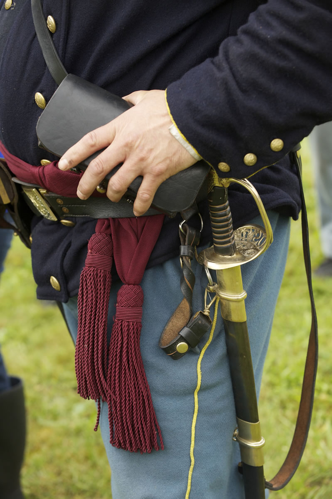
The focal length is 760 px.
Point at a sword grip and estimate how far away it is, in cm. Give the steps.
Position in the image: (221, 221)
Edges: (217, 185), (226, 254)
Size in the image = sqrt((226 - 217)^2 + (254 - 185)^2) = 70 px
Real size: about 9.5 cm
Depth = focal length * real size / size in the image = 760 * 9.5 / 70 = 103.1 cm
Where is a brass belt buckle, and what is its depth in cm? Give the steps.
Position in the image: (39, 202)
Edges: (24, 185), (55, 220)
Size in the image = sqrt((55 - 24)^2 + (220 - 185)^2) = 47 px
Real size: about 7.2 cm
Depth = focal length * real size / size in the image = 760 * 7.2 / 47 = 116.4 cm
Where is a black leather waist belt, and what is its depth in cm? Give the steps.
Position in the image: (74, 205)
Edges: (24, 198), (158, 214)
Size in the image = sqrt((158 - 24)^2 + (214 - 198)^2) = 135 px
Real size: about 19.9 cm
Depth = focal length * real size / size in the image = 760 * 19.9 / 135 = 112.0 cm
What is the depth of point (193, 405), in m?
1.087
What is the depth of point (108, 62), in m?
1.046
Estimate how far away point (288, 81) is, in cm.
93.0
